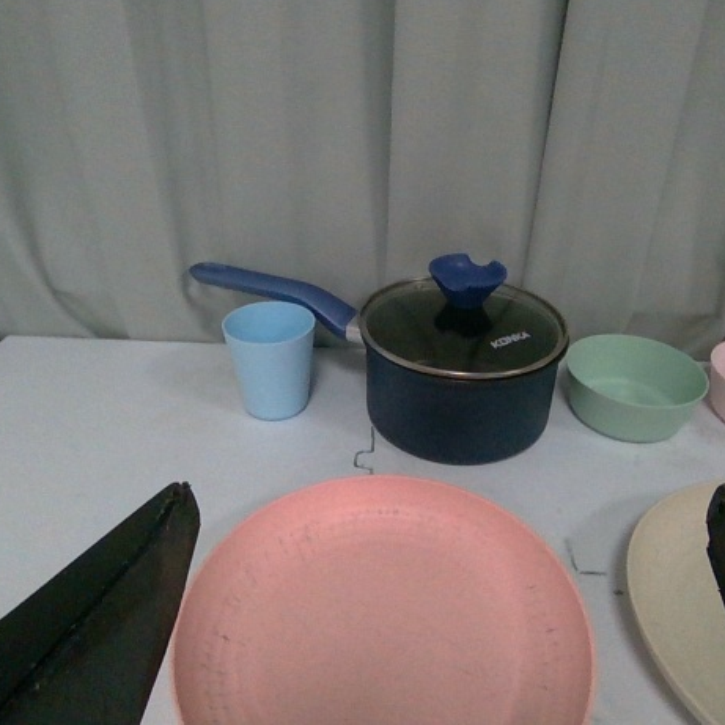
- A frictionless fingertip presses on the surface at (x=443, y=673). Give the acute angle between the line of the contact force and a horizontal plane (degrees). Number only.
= 88
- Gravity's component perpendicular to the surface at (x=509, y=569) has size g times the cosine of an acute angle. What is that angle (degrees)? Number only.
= 35
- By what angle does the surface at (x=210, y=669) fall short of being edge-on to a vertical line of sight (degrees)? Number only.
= 59
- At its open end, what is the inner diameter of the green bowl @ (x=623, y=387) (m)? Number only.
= 0.115
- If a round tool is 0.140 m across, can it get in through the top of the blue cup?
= no
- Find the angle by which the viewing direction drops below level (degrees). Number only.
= 32
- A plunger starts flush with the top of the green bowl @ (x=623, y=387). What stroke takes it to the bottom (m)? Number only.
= 0.044
